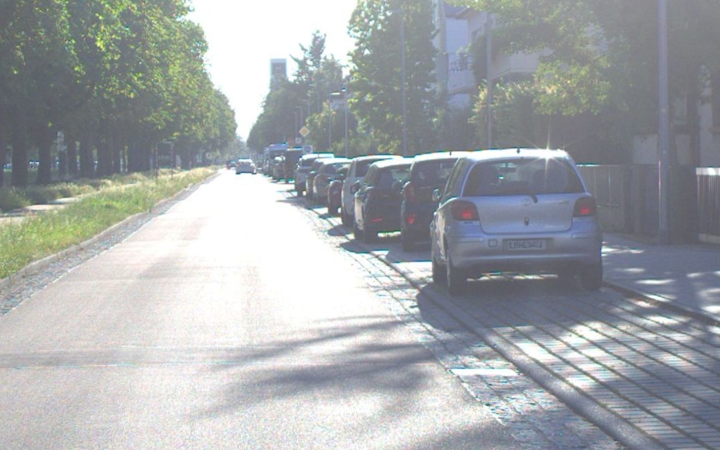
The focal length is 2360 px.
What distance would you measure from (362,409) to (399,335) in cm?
627

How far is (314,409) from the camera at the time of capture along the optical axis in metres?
14.1

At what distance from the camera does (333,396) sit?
14.9m

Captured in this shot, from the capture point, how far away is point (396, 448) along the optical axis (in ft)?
39.8

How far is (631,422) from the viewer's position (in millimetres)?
13317

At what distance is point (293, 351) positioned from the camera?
18533 mm

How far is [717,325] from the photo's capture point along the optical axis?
2027cm

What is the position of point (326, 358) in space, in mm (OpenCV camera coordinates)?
(-253, 1003, 17846)

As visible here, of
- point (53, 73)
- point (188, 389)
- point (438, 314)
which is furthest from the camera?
point (53, 73)

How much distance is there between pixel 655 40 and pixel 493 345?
21.8 metres

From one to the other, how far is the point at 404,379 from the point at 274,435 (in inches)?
140

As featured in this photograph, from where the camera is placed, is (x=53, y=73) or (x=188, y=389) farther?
(x=53, y=73)

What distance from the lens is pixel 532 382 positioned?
16348 millimetres

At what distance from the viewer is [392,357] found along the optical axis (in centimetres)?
1819

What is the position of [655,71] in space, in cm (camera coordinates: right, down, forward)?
(494, -256, 3966)

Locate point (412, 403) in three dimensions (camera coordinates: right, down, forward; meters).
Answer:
(0.32, 1.09, 14.50)

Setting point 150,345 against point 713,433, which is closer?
point 713,433

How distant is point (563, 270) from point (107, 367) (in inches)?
349

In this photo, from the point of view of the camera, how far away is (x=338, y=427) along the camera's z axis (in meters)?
13.1

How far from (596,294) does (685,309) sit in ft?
10.4

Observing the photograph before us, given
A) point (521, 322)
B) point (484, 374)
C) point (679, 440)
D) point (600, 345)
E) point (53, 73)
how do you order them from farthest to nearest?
point (53, 73)
point (521, 322)
point (600, 345)
point (484, 374)
point (679, 440)

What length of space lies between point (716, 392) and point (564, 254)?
9.78 metres

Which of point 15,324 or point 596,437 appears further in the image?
point 15,324
